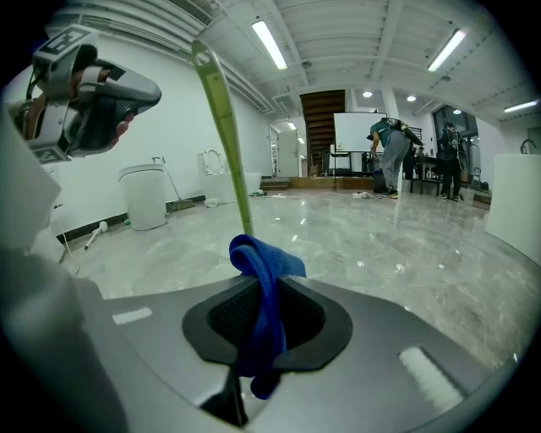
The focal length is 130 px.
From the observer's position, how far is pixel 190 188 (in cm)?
178.5

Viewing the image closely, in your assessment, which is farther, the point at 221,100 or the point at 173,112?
the point at 173,112

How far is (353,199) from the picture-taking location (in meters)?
1.42

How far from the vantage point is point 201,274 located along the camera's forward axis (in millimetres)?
349

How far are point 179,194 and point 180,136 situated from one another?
87.9 centimetres

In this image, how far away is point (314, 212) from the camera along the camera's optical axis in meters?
0.95

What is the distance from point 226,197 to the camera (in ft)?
5.09

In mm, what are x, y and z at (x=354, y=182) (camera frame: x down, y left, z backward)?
(-674, -1875, -2541)

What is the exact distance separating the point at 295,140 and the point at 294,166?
3.232ft

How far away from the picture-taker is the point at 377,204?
1.11 meters

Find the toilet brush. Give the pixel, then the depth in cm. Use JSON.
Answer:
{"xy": [222, 127], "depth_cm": 11.5}

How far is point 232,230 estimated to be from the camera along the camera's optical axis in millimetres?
703

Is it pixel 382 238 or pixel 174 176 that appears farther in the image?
pixel 174 176

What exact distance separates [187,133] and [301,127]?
187.49 inches

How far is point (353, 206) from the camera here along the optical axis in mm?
1049

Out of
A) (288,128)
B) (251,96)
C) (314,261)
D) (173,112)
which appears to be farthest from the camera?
(288,128)

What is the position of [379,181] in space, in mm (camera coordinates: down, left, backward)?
(-566, -1998, -1899)

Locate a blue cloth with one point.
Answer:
[263,258]

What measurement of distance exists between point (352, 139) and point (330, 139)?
2196 mm
